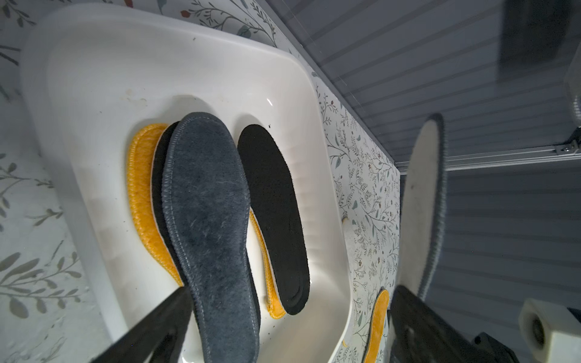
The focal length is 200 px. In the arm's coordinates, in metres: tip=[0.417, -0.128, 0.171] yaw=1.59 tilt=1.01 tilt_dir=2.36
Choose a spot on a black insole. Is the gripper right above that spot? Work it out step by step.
Black insole: at (273, 198)
Spot straight below the gripper: (185, 261)
Error right in the picture ≈ 0.104 m
Error up in the picture ≈ 0.056 m
Picture right, in the arm's axes = (cos(yaw), sin(yaw)) = (cos(1.59), sin(1.59)) = (-0.019, 1.000)
Picture up, in the arm's axes = (-sin(yaw), cos(yaw)) = (-1.000, -0.019)
Move = error right · picture right + error up · picture up = 0.104 · (-0.019, 1.000) + 0.056 · (-1.000, -0.019) = (-0.058, 0.103) m
New position = tip + move = (0.417, -0.128) + (-0.058, 0.103) = (0.359, -0.025) m
Distance to move = √((-0.058)² + 0.103²) = 0.118 m
Lined up (within 0.02 m)? 0.118 ≥ 0.02, so no
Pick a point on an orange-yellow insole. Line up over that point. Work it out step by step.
Orange-yellow insole: at (144, 142)
Spot straight below the gripper: (185, 261)
Error right in the picture ≈ -0.034 m
Error up in the picture ≈ 0.094 m
Picture right, in the arm's axes = (cos(yaw), sin(yaw)) = (cos(1.59), sin(1.59)) = (-0.019, 1.000)
Picture up, in the arm's axes = (-sin(yaw), cos(yaw)) = (-1.000, -0.019)
Move = error right · picture right + error up · picture up = -0.034 · (-0.019, 1.000) + 0.094 · (-1.000, -0.019) = (-0.093, -0.036) m
New position = tip + move = (0.417, -0.128) + (-0.093, -0.036) = (0.324, -0.164) m
Distance to move = √((-0.093)² + (-0.036)²) = 0.100 m
Already lined up (within 0.02 m)? 0.100 ≥ 0.02, so no
